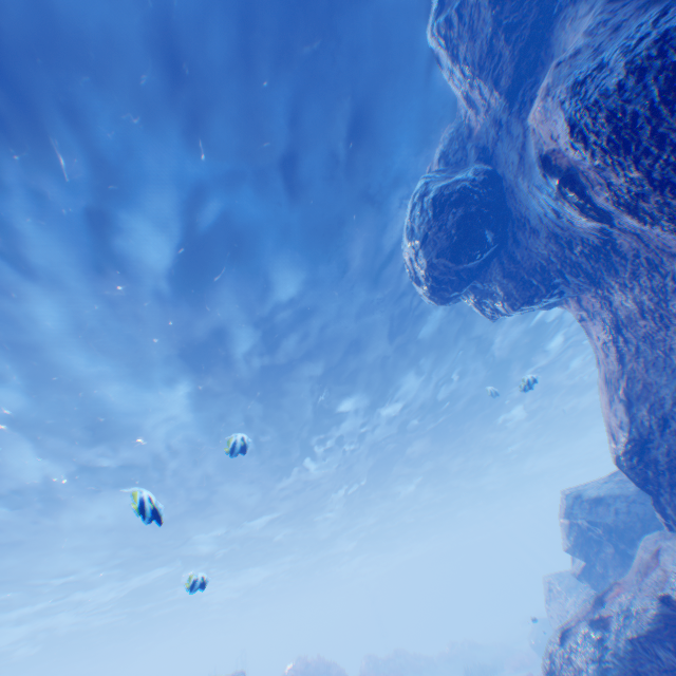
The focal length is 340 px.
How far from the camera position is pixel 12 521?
15742mm

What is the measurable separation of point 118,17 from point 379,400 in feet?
54.3

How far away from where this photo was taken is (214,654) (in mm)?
75250

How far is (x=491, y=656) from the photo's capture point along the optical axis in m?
29.3

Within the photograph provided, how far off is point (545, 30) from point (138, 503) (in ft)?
30.9

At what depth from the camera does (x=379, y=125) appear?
8547 millimetres

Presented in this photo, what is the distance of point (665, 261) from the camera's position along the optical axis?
5.06 m

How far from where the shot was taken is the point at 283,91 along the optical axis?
7.45m

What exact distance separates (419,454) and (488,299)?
20.9 meters

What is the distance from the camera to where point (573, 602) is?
1284 centimetres

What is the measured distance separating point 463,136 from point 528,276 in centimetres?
341

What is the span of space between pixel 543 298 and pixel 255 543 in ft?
101

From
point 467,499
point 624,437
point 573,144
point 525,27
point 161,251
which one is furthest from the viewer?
point 467,499

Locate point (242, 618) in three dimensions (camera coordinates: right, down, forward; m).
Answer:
(-15.11, 44.34, 53.44)

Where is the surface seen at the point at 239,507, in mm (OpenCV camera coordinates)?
(-6615, 11356, 22641)

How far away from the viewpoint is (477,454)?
3073 cm

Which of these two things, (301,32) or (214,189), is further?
(214,189)

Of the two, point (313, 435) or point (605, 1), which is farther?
point (313, 435)

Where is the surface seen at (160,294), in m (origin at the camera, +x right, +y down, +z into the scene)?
(-5.25, -1.29, 9.96)

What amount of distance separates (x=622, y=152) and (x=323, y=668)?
2920 cm

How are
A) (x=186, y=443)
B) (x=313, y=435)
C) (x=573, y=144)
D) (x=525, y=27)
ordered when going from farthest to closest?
(x=313, y=435) > (x=186, y=443) > (x=525, y=27) > (x=573, y=144)

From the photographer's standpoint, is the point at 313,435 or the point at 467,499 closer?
the point at 313,435

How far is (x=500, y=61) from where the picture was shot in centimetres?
599
